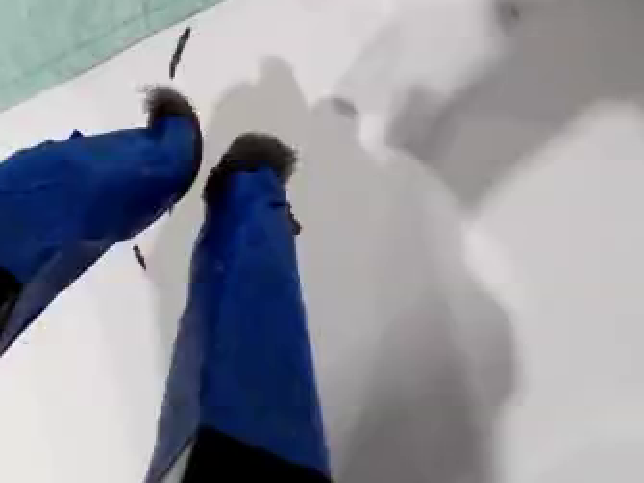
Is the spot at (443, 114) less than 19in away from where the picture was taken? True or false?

true

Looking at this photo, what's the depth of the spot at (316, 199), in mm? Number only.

212

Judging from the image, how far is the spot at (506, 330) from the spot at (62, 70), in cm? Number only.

12.4

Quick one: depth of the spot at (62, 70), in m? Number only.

0.232

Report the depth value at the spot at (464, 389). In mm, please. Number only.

205

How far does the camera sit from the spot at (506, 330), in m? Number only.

0.201

